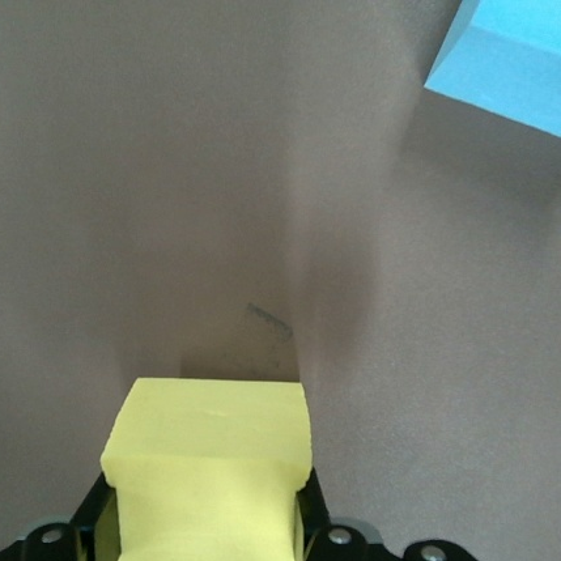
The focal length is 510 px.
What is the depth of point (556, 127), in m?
0.157
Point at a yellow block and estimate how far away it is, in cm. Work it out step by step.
Position in the image: (205, 458)
Edges: (118, 503), (294, 503)
Size in pixels = 294 - 118 = 176 px
Physical size ≈ 4.9 cm
Distance = focal length · physical size / size in pixels = 510 · 4.9 / 176 = 14.2 cm
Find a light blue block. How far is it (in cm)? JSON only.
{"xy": [560, 66], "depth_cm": 11.6}
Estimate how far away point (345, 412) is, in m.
0.194
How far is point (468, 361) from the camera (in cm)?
18.3
